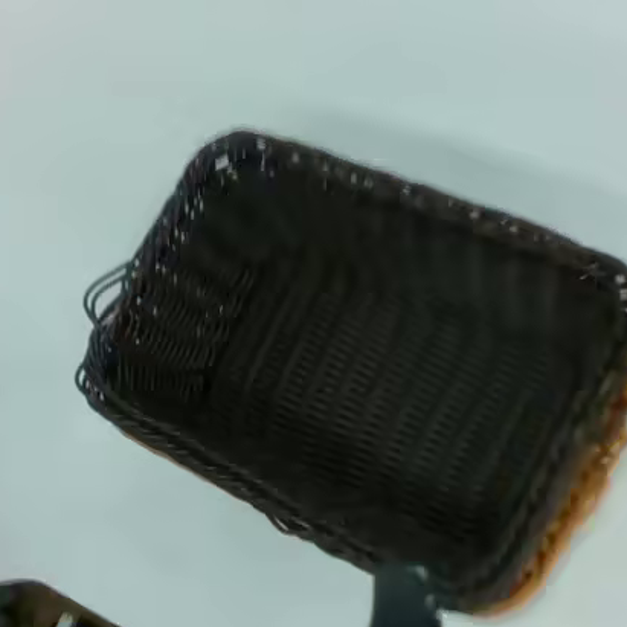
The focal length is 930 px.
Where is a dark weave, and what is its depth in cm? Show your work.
Pixel: (382, 357)
Edge pixels: (136, 256), (583, 455)
Size in pixels = √((583 - 136)² + (455 - 256)²) = 489 px
Real size ≈ 30.6 cm
Depth = focal length × real size / size in pixels = 930 × 30.6 / 489 = 58.2 cm
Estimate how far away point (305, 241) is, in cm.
65.3
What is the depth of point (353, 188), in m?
0.563
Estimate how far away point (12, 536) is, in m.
0.686
